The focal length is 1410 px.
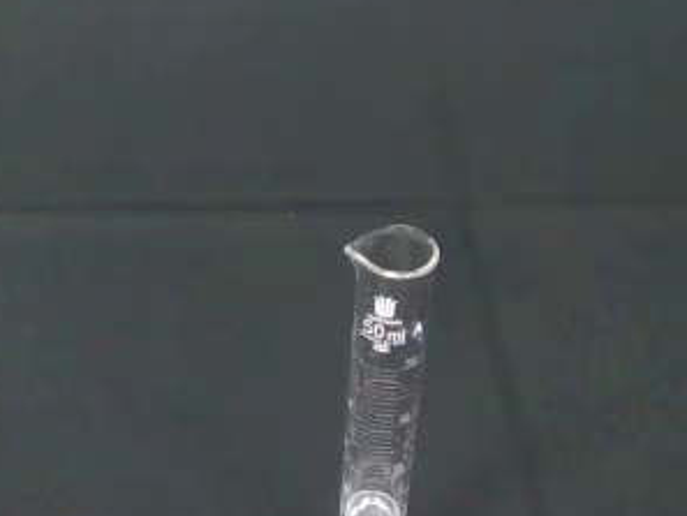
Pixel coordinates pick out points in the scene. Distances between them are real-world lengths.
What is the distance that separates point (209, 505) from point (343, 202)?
238 millimetres

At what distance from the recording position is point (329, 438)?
67.6 centimetres

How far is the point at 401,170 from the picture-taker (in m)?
0.84

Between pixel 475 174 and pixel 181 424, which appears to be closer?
pixel 181 424

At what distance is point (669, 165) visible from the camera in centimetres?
86.2

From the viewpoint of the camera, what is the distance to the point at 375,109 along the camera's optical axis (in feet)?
2.92

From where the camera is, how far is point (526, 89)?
918 mm

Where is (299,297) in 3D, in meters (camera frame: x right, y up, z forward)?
(-0.023, -0.021, 0.751)

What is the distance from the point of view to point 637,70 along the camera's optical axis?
0.94 metres

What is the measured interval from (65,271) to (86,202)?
0.06 meters

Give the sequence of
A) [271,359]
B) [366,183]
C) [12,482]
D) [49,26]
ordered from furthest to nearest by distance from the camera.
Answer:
[49,26], [366,183], [271,359], [12,482]

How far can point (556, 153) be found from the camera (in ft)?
2.84

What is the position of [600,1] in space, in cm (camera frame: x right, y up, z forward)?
(17.9, 18.0, 100.8)

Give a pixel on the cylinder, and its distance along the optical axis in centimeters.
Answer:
(382,447), 52.2 centimeters

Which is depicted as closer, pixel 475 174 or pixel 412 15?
pixel 475 174

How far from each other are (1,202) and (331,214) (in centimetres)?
19.0

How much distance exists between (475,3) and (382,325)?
1.841 ft

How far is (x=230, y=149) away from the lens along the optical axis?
85.1 centimetres
